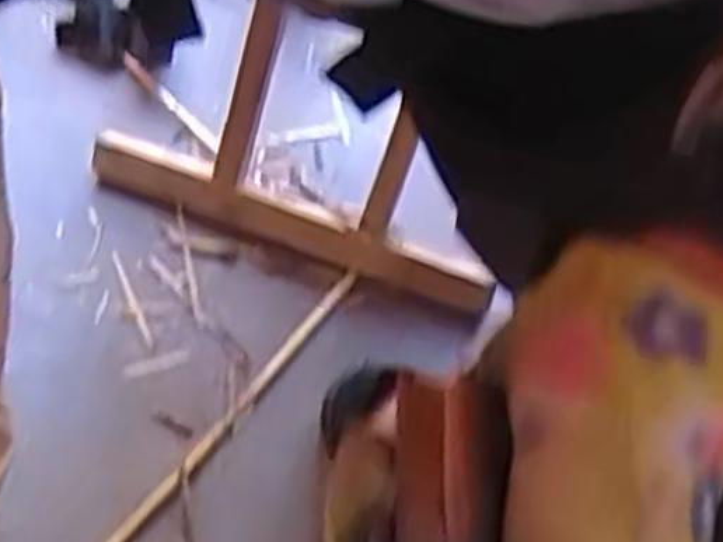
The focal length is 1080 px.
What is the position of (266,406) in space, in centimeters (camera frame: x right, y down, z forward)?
(-6.6, 9.5, 75.1)

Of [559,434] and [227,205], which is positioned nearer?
[559,434]

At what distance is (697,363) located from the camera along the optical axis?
0.22m

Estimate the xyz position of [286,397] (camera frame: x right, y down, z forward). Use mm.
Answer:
(-52, 88, 753)

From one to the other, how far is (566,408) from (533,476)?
0.02m

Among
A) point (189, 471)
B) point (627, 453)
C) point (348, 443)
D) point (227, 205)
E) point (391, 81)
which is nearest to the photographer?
point (627, 453)

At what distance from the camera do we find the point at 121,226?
31.44 inches

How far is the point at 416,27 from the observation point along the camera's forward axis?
48.5 cm

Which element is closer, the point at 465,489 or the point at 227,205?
the point at 465,489

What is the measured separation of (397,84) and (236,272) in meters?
0.33

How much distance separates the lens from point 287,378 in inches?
29.87

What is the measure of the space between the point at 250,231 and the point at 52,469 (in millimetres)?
224

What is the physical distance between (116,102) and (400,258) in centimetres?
26.3

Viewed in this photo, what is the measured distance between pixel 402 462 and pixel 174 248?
1.921 ft

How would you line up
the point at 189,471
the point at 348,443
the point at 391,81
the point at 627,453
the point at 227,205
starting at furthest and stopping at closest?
the point at 227,205 → the point at 189,471 → the point at 391,81 → the point at 348,443 → the point at 627,453

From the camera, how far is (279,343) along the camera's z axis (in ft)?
2.52

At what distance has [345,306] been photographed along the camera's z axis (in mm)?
777

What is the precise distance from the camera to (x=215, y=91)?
2.767 ft

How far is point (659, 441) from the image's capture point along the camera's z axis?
21.4 cm

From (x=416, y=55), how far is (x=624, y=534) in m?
0.31

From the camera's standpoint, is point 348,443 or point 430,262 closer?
point 348,443

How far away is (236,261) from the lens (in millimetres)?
791

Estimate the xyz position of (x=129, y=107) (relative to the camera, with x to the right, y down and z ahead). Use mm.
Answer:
(-184, -130, 864)
